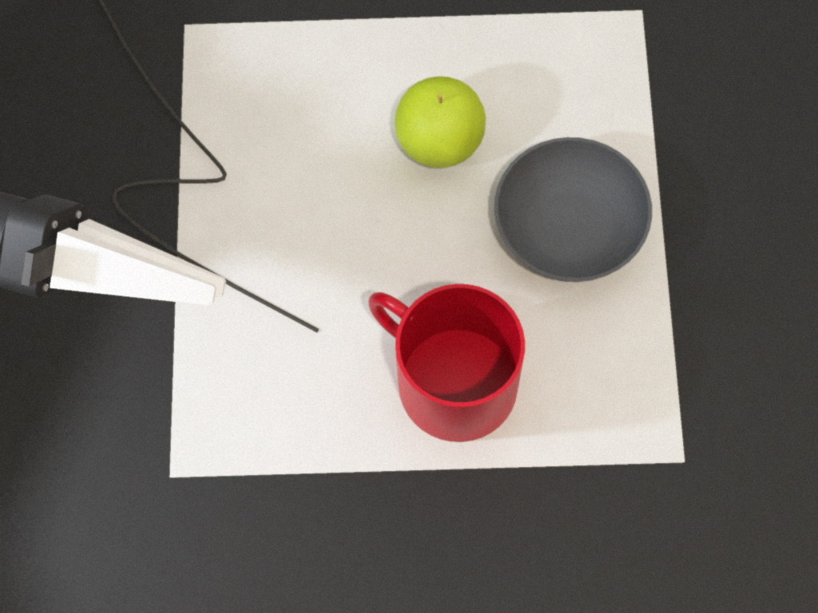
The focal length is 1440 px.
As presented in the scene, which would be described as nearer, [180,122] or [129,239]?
[129,239]

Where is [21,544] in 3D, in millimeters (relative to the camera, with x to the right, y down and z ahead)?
(-283, 174, 1051)

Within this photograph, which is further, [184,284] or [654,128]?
[654,128]

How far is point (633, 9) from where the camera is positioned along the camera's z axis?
1.198 metres

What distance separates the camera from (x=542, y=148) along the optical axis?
112.1 cm

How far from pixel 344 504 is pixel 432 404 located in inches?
4.71

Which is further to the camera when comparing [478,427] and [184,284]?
[478,427]

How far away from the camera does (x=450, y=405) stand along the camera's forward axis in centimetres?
98.4

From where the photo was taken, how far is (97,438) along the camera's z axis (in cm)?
107.8

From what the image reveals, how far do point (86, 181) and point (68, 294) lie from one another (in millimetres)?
97

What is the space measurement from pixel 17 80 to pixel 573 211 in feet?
1.537

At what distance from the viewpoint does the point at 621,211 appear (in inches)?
44.28

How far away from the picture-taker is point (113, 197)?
114.2 centimetres

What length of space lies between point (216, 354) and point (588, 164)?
32.7cm

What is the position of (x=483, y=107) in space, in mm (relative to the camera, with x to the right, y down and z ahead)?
(58, -156, 1124)

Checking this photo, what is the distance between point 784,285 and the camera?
3.645 feet

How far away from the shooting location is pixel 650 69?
1178 millimetres
